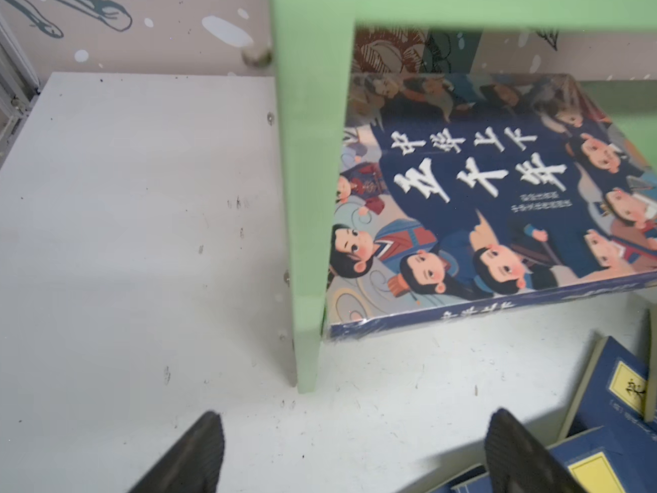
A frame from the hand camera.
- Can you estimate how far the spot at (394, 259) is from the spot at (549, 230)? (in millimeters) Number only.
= 92
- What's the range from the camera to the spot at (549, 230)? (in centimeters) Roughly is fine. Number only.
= 18
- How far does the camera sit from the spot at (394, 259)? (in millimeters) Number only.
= 164
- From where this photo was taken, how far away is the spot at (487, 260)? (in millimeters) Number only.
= 167
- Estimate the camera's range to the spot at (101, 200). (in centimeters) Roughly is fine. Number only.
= 36
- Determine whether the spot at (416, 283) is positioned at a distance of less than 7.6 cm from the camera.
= no
